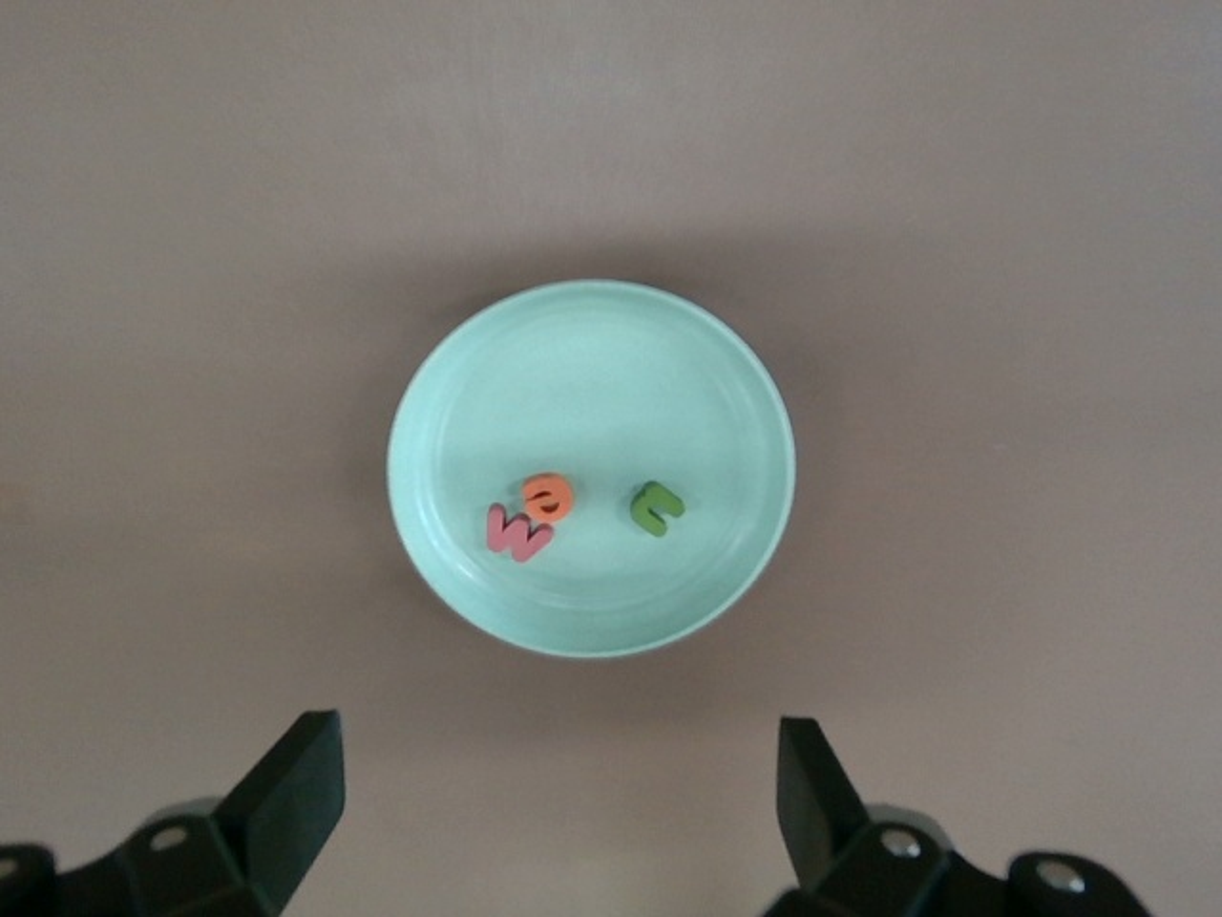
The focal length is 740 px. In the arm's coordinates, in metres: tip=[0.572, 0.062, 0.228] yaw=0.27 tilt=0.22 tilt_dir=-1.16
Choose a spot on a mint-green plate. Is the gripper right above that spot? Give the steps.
Mint-green plate: pixel (608, 383)
Where the gripper would land: (575, 432)
Offset right in the image ≈ 0.017 m
Offset up in the image ≈ 0.027 m
Image right, in the arm's axes = (cos(yaw), sin(yaw)) = (cos(0.27), sin(0.27)) = (0.964, 0.267)
Image up, in the arm's axes = (-sin(yaw), cos(yaw)) = (-0.267, 0.964)
Move = offset right × image right + offset up × image up = 0.017 × (0.964, 0.267) + 0.027 × (-0.267, 0.964) = (0.009, 0.031) m
Goal = tip + move = (0.572, 0.062) + (0.009, 0.031) = (0.581, 0.093) m
Distance to move = √(0.009² + 0.031²) = 0.032 m
Lined up (within 0.02 m)? 0.032 ≥ 0.02, so no
